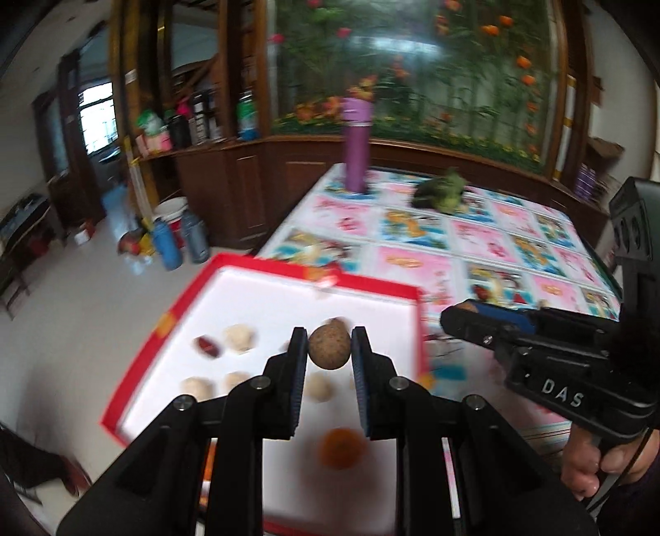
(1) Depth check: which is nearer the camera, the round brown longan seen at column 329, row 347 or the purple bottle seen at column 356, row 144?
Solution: round brown longan
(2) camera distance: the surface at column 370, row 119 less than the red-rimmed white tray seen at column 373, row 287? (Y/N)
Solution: N
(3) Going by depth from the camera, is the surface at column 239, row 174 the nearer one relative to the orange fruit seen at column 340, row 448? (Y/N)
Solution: N
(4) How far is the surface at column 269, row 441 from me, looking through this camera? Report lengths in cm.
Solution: 16.4
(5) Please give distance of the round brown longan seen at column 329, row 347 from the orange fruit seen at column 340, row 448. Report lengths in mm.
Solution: 96
